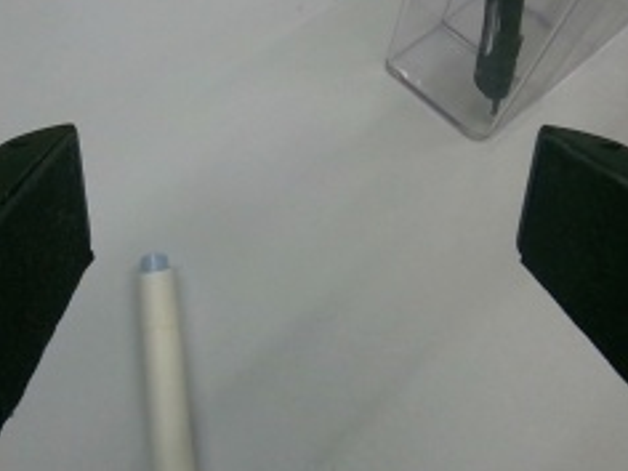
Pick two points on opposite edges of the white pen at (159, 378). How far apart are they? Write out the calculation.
Physical size ≈ 1.4 cm
Endpoints: (145, 380), (187, 376)
Size in pixels = √((187 − 145)² + (380 − 376)²) = 42 px
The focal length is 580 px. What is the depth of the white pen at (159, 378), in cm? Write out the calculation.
Distance from the camera = focal length × physical size / size in pixels = 580 × 1.4 / 42 = 19.3 cm
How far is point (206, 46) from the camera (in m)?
0.276
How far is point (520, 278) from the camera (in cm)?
21.8
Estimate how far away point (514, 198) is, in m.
0.236
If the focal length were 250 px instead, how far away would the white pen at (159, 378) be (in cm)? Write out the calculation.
Distance from the camera = focal length × physical size / size in pixels = 250 × 1.4 / 42 = 8.3 cm
